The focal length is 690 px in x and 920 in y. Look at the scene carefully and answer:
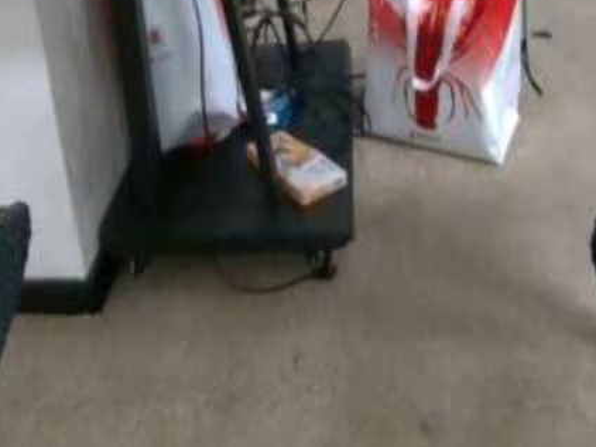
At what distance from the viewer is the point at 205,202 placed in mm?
1131

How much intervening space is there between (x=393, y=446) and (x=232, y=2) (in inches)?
20.20

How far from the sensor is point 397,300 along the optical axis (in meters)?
1.056

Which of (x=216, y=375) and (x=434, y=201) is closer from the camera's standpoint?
(x=216, y=375)

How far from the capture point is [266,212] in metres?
1.103

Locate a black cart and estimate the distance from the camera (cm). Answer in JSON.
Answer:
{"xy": [233, 194], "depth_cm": 114.7}

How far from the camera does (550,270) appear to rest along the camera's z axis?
42.85 inches

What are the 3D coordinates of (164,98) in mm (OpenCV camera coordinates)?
(-224, -155, 1126)

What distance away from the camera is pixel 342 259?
1.133 meters

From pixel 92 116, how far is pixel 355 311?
1.548 feet

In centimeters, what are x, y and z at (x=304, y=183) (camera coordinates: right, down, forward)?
(0.8, -4.8, 111.4)

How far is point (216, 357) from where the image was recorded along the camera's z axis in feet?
3.223

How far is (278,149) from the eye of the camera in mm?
1202

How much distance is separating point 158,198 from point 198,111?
0.130m

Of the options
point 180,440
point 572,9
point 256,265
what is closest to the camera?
point 180,440

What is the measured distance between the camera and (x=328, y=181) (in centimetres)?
112.2

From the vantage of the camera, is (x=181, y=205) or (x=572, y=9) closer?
(x=181, y=205)

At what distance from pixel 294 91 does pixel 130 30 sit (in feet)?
1.491
